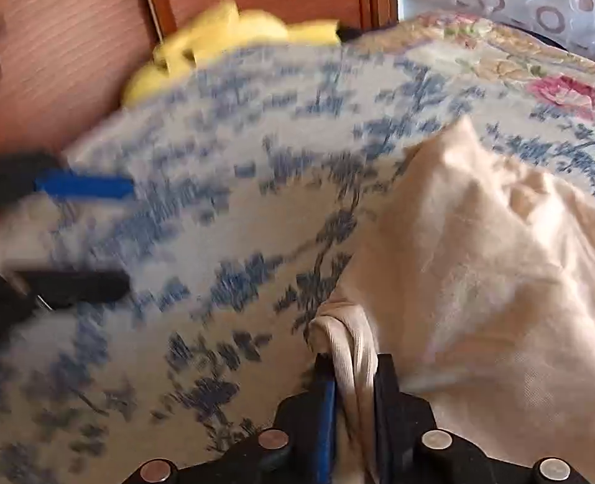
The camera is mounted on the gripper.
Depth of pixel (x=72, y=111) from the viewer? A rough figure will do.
About 712 mm

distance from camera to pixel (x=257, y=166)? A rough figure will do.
About 224 mm

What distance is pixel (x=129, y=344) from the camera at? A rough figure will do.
About 159 mm

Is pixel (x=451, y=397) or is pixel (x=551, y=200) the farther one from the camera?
Pixel (x=551, y=200)

